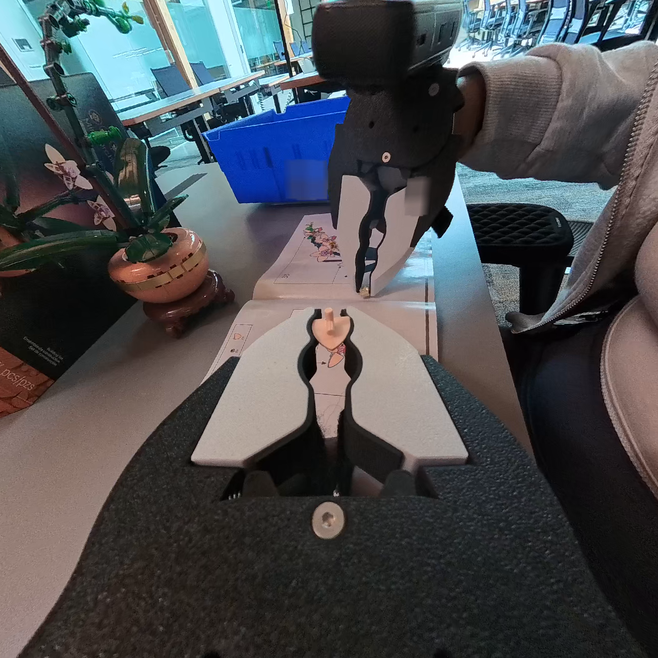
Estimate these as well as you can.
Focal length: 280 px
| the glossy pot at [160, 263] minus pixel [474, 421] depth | 15.2 cm |
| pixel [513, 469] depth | 6.1 cm |
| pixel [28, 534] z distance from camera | 16.1 cm |
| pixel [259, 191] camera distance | 43.2 cm |
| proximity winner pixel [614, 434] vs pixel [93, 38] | pixel [614, 434] |
